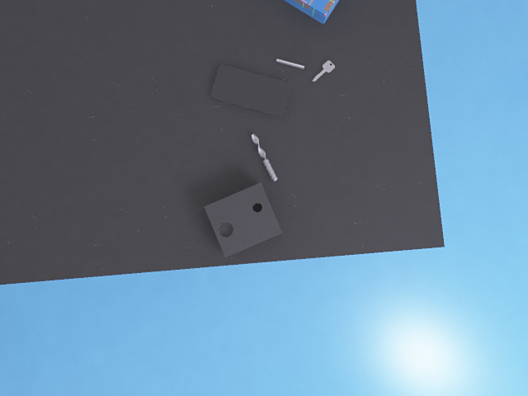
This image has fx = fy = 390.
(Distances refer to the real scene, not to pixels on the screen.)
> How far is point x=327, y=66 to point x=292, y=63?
Roughly 70 mm
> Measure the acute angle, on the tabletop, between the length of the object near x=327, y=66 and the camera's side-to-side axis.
Roughly 42 deg
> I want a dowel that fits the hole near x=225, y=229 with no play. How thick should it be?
Roughly 27 mm
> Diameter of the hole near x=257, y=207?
Roughly 17 mm
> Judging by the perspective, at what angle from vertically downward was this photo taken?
Roughly 4 deg
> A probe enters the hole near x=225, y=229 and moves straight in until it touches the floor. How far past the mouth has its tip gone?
Roughly 7 mm
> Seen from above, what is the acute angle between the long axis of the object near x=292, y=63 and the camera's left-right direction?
Roughly 16 deg
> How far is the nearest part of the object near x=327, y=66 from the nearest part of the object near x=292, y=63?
Roughly 27 mm
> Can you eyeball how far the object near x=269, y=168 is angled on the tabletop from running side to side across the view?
Roughly 65 deg
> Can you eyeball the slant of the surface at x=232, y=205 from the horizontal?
Roughly 0 deg
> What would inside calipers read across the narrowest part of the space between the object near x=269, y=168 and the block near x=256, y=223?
Roughly 22 mm
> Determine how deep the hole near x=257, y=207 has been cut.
Roughly 29 mm
